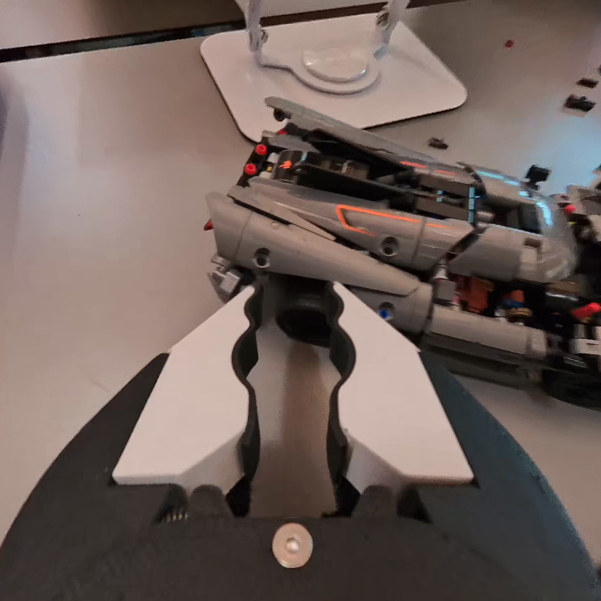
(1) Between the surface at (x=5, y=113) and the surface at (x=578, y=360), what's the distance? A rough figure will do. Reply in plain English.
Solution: Estimated: 17 in.
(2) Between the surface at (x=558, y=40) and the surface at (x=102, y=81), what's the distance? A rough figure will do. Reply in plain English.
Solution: Estimated: 20 in.
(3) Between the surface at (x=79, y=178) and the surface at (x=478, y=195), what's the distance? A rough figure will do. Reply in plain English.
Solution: Estimated: 10 in.
